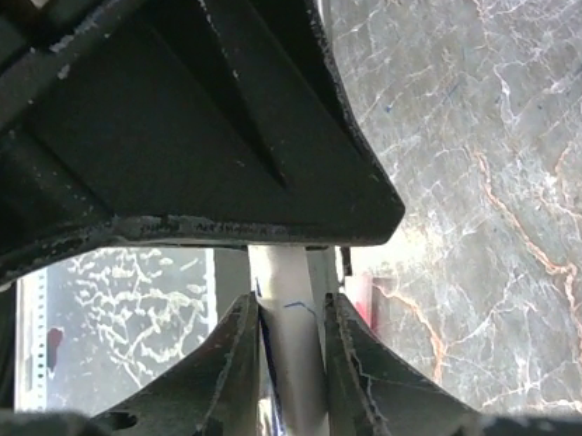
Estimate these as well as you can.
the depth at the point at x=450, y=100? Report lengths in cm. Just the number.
26.4
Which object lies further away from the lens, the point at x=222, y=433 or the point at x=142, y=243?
point at x=142, y=243
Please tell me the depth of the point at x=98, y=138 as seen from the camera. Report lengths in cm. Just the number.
9.2
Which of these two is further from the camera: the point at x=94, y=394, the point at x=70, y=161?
point at x=94, y=394
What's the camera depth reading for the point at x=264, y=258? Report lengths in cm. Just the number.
13.5
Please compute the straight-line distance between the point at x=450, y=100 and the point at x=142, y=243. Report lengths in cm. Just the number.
20.0
